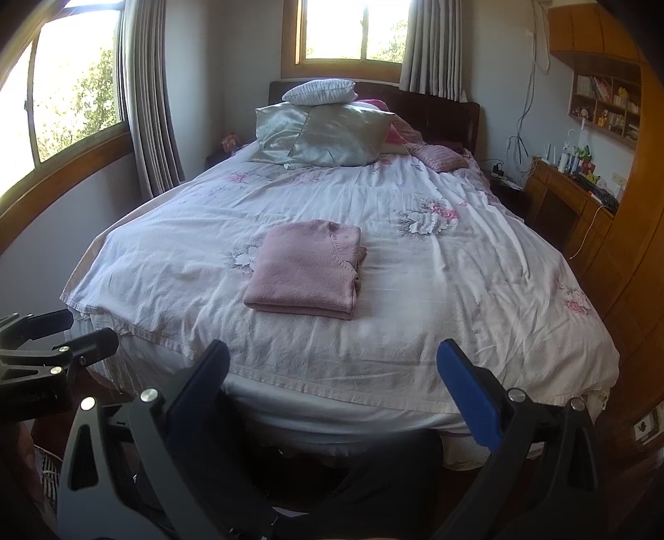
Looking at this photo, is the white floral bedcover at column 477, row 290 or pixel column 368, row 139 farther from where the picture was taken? Pixel column 368, row 139
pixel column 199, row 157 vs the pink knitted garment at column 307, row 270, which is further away Pixel column 199, row 157
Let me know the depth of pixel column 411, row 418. 38.1 centimeters
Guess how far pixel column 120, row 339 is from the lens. 43.4 centimeters
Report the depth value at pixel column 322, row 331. 44.7 centimeters
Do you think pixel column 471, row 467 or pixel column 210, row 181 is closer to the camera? Pixel column 471, row 467
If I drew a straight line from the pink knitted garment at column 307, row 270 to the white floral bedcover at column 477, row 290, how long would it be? 38.9 centimeters
